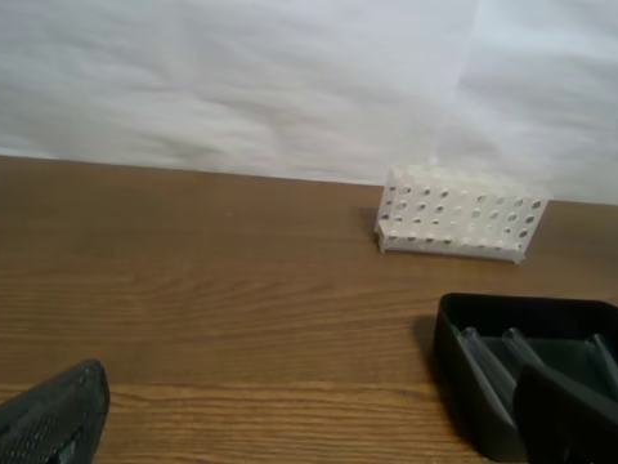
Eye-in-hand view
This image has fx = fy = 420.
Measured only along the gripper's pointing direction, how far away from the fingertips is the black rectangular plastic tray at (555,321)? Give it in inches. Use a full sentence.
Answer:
The black rectangular plastic tray lies ahead of the gripper tips, along the gripper axis, by 9.4 inches.
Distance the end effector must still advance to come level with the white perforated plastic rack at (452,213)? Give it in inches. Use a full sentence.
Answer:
Ignoring sideways offset, the white perforated plastic rack is ahead of the fingertips along the gripper's pointing direction by 14.8 inches.
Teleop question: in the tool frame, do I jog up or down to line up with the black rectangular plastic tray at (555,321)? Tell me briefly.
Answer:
It's down in the gripper's frame.
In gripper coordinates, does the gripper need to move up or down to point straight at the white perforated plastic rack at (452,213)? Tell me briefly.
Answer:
The gripper should go down.
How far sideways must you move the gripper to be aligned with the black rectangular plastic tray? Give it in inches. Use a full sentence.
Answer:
Centering the tool tip on the black rectangular plastic tray calls for a sideways translation of 8.6 inches to the right.
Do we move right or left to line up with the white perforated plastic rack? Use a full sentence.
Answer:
Relative to the gripper, the white perforated plastic rack is on the right.
